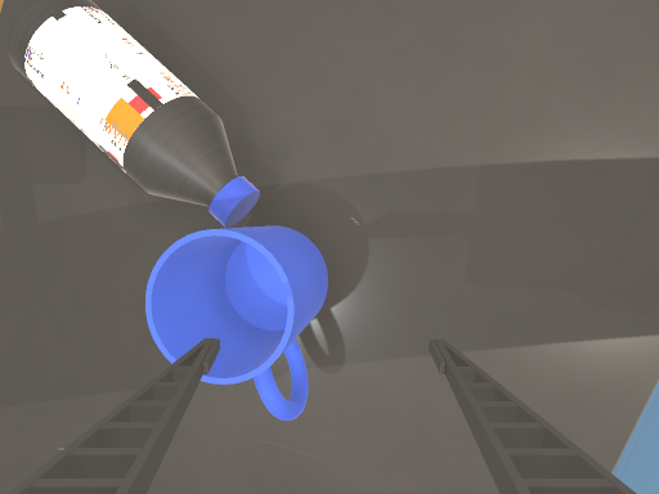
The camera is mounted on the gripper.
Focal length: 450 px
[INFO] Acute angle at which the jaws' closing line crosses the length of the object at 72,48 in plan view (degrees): 42
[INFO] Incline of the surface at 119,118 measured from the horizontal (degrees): 5
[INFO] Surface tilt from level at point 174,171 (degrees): 33
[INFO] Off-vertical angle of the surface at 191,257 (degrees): 0
